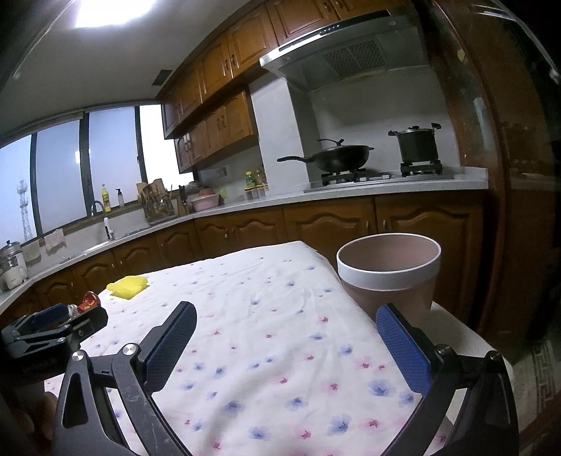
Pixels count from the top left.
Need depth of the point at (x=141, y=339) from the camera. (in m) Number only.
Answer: 0.258
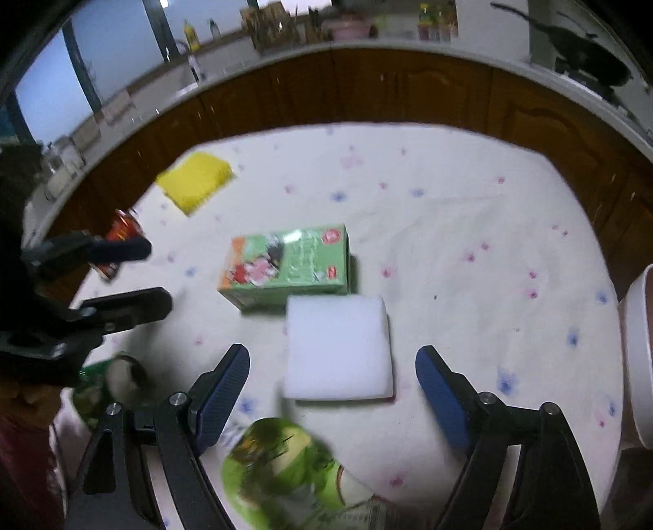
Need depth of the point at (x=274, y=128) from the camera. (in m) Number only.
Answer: 1.088
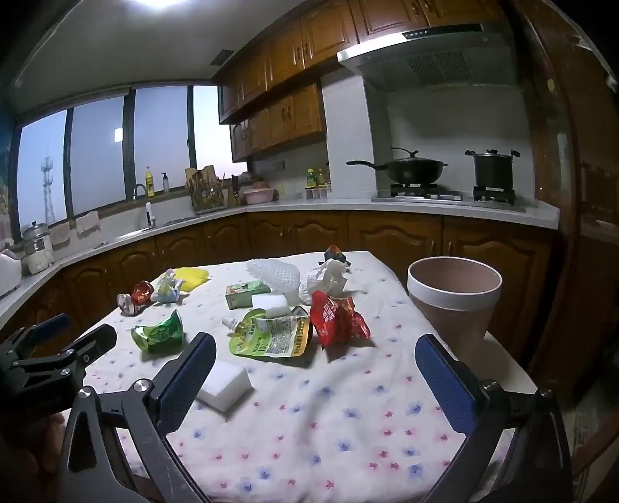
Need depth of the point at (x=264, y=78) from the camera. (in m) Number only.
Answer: 1.353
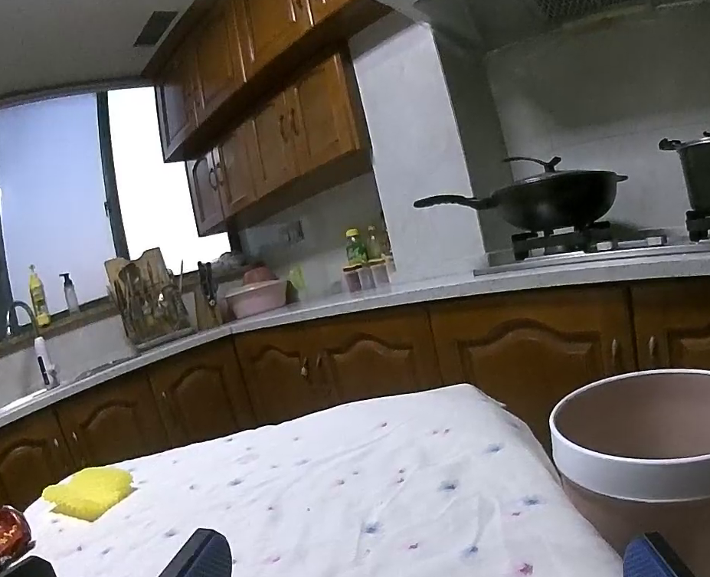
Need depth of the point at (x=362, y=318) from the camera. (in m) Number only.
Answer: 1.201
